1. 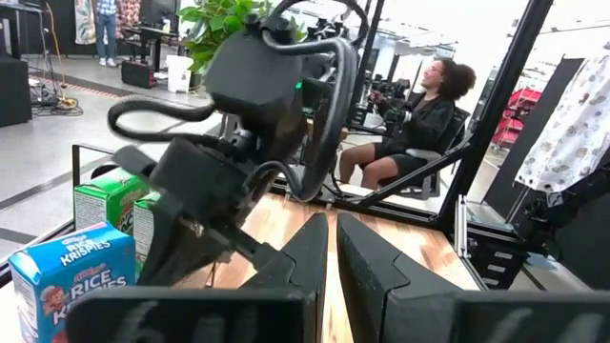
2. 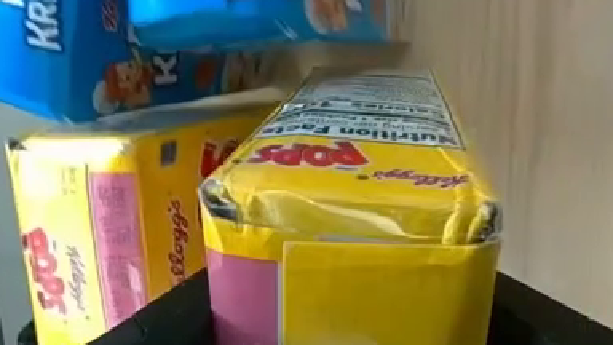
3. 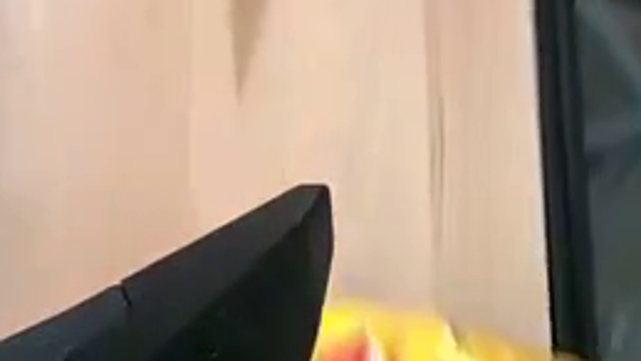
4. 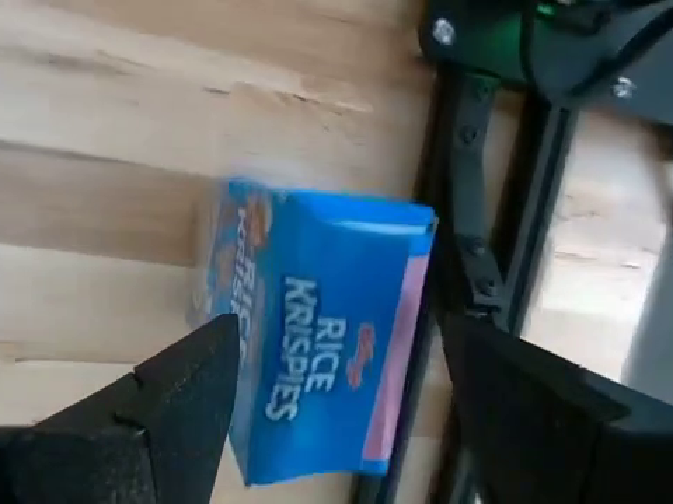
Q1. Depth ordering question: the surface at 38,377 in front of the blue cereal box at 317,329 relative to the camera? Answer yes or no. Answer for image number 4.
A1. no

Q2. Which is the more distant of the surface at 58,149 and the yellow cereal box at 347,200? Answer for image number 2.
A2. The surface at 58,149, it's more distant.

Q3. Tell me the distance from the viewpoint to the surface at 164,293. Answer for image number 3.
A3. I'd estimate 3in.

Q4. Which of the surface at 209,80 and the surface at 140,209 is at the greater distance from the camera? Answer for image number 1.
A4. Probably the surface at 140,209.

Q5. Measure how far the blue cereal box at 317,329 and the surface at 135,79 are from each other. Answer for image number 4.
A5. Somewhere around 6in.

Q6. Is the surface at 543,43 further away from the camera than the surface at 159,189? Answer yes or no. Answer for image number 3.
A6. yes

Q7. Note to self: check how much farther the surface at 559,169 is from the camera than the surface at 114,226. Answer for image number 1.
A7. 93in behind.

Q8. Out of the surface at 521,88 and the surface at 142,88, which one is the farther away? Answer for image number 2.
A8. The surface at 521,88, it's more distant.

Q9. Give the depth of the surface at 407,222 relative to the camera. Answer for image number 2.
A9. Looks like 3in.

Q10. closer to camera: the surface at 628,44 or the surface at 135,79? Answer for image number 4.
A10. The surface at 135,79 is closer.

